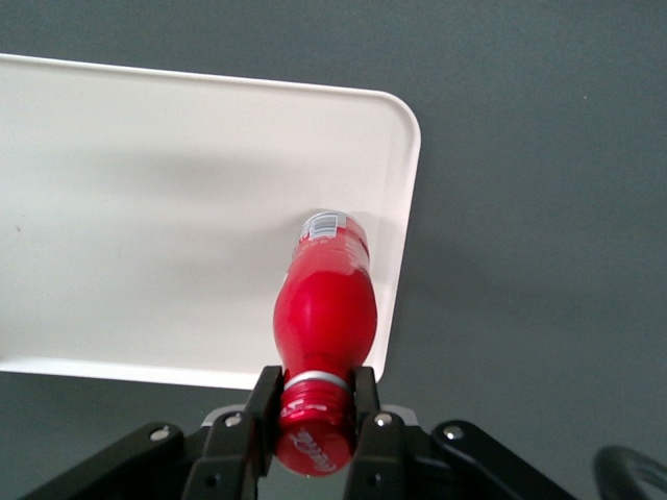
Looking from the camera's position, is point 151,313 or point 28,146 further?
point 151,313

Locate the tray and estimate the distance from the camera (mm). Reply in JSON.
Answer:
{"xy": [157, 208], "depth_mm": 318}

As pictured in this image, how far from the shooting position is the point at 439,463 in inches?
3.82

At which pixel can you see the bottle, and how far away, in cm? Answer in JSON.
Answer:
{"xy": [325, 306], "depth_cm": 17.6}

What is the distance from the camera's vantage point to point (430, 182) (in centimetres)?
31.5

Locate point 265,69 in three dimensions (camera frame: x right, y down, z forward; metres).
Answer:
(-0.052, -0.128, 0.282)

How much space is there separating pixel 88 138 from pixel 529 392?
44.9 centimetres

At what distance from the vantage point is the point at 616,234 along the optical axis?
0.33 metres

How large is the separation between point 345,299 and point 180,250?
7.95 inches

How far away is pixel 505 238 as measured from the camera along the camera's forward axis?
1.094ft

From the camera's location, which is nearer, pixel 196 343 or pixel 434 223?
pixel 434 223

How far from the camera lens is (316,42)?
0.28 meters

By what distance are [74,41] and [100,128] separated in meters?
0.06

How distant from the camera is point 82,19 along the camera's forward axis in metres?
0.27

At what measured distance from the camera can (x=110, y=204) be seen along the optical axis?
1.037 feet

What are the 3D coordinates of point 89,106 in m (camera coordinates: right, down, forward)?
(-0.181, -0.104, 0.288)

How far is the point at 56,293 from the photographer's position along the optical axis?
34.5cm

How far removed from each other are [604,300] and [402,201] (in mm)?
210

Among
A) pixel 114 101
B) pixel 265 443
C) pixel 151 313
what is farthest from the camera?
pixel 151 313
